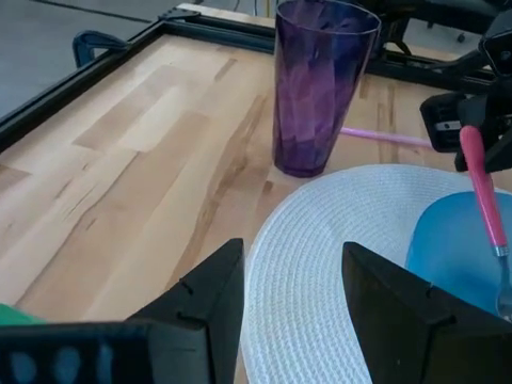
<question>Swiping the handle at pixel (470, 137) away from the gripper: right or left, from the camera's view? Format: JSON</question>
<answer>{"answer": "right"}</answer>
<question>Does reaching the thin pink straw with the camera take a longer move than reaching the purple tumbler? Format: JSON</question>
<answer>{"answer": "yes"}</answer>
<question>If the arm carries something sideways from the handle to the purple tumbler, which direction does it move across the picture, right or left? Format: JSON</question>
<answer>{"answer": "left"}</answer>
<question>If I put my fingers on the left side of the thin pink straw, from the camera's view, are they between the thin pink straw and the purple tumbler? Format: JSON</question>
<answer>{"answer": "yes"}</answer>
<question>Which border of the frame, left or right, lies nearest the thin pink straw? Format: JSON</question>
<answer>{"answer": "right"}</answer>
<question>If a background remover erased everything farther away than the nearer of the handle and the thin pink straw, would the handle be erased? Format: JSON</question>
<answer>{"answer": "no"}</answer>
